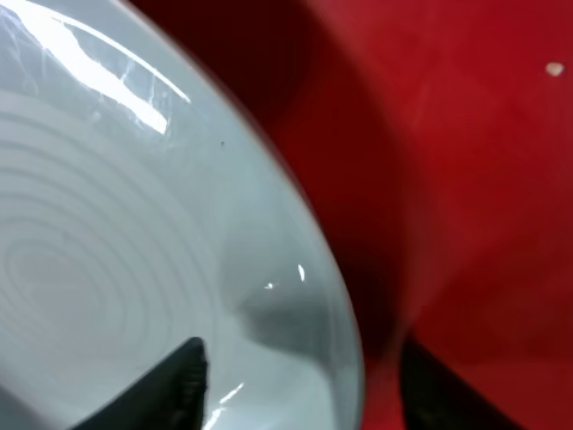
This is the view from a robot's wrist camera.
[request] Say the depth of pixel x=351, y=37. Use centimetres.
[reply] Roughly 6.5 centimetres
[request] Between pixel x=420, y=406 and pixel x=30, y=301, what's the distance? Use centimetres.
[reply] Roughly 13.1 centimetres
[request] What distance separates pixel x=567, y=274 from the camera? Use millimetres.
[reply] Roughly 71 millimetres
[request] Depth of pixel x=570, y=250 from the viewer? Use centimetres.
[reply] Roughly 6.9 centimetres
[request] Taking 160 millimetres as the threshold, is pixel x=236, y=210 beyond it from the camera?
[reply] No
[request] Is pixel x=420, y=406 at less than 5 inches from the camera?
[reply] Yes
